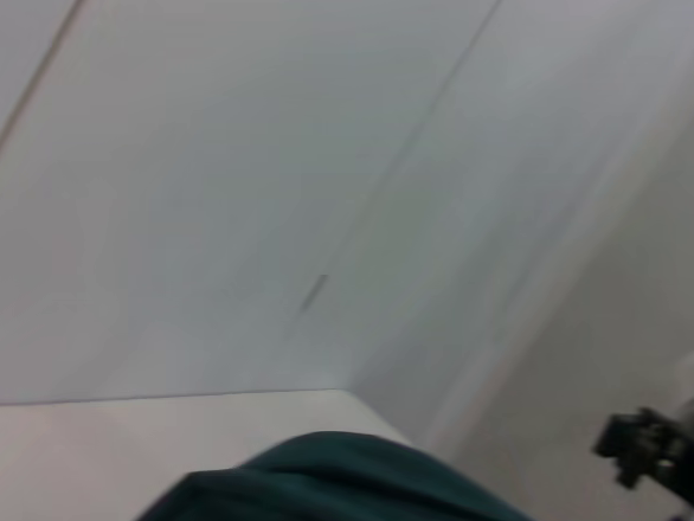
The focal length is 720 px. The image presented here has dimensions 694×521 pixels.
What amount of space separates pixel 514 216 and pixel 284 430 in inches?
19.86

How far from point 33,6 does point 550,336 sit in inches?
59.84

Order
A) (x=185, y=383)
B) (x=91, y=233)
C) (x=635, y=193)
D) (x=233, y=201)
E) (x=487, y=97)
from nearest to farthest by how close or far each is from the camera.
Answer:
(x=91, y=233)
(x=233, y=201)
(x=185, y=383)
(x=487, y=97)
(x=635, y=193)

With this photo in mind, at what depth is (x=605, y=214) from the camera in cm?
147.0

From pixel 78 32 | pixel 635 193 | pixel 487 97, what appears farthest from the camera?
pixel 635 193

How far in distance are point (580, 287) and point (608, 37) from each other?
0.870 metres

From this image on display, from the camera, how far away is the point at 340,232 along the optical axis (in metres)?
0.654

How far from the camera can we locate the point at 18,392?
45.8 centimetres

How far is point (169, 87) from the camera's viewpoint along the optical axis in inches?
16.16

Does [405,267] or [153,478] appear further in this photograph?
[405,267]

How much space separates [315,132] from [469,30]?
7.44 inches

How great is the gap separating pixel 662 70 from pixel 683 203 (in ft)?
1.729

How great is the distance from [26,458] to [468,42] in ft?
1.565

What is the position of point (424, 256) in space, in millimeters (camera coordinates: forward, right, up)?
(840, 90, 5)

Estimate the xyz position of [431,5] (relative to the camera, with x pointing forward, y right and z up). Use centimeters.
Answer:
(56.5, 6.6, 19.9)

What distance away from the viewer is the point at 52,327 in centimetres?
44.6

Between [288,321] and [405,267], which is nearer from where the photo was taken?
[288,321]

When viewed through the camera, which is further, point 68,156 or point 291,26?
point 291,26

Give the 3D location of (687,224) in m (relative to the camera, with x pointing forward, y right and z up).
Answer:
(1.612, 0.754, 0.080)

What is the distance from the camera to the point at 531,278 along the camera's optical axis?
1290 mm

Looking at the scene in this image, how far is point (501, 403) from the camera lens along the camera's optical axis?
1.710 meters

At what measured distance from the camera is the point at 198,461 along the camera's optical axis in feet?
1.744

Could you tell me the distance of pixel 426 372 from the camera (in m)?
1.122
